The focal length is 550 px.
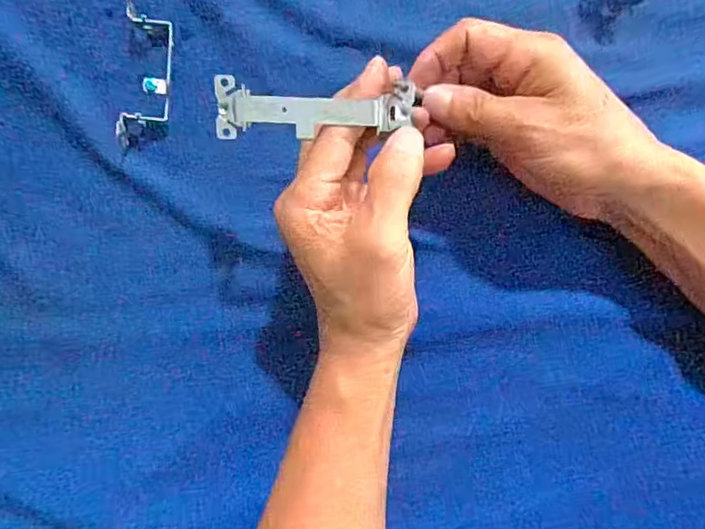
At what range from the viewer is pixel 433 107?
296mm

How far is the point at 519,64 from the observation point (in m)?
0.276

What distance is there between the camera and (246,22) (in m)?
0.383

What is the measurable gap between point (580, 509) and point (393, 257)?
0.217m

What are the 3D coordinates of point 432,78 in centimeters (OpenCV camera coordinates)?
(4.4, -10.1, 29.5)

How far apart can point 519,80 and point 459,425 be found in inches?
8.22

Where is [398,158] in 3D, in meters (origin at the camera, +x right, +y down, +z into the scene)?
(0.022, -0.051, 0.261)

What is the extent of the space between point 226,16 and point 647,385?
14.54 inches

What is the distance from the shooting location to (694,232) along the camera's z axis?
27.4cm

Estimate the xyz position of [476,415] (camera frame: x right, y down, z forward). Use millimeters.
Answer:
(80, 96, 345)

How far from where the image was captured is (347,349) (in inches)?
10.94

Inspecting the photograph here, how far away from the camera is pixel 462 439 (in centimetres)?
34.3

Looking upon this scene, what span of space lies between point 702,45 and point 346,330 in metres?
0.314

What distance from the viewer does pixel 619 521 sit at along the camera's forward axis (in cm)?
33.0

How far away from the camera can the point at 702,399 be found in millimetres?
312

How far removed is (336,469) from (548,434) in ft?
0.478

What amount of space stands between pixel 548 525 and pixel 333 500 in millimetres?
150

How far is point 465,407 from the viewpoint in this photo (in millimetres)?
344

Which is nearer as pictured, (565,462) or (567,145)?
(567,145)

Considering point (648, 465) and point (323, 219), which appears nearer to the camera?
point (323, 219)

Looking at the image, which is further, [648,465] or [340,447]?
[648,465]

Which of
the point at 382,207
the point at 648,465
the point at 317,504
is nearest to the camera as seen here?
the point at 382,207

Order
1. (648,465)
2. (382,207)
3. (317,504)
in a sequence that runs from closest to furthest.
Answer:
(382,207) < (317,504) < (648,465)
